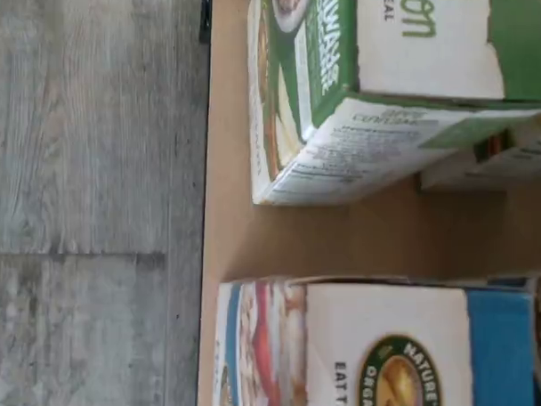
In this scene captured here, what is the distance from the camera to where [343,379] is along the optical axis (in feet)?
0.414

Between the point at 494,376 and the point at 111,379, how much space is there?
1.038 ft

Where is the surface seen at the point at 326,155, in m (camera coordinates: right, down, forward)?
(0.021, -0.018, 0.201)

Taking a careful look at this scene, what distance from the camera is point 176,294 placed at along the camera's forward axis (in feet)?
1.319

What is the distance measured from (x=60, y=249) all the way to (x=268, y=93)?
0.748ft

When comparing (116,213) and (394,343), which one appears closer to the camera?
(394,343)

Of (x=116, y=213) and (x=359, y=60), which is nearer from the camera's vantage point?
(x=359, y=60)

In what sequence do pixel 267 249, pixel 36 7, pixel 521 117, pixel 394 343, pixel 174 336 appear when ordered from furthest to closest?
pixel 36 7 → pixel 174 336 → pixel 267 249 → pixel 521 117 → pixel 394 343

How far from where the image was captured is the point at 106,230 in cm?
40.3

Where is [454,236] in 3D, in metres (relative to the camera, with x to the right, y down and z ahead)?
(0.120, 0.022, 0.351)

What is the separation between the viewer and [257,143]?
29.0 cm

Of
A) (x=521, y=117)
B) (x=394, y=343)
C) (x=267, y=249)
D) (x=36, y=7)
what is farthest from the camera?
(x=36, y=7)

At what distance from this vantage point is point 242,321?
207 millimetres

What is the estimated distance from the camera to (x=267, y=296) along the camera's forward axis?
15.9 cm

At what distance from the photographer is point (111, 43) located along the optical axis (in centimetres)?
42.9

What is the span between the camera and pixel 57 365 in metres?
0.384

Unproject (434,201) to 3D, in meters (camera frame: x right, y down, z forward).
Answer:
(0.108, -0.001, 0.354)

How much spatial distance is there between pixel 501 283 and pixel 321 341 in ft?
0.529

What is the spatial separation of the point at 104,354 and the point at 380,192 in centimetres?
22.7

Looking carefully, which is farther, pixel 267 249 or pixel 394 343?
pixel 267 249

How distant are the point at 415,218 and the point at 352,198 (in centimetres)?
5.9

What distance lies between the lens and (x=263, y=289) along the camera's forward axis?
165 millimetres

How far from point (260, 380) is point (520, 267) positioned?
0.800 ft
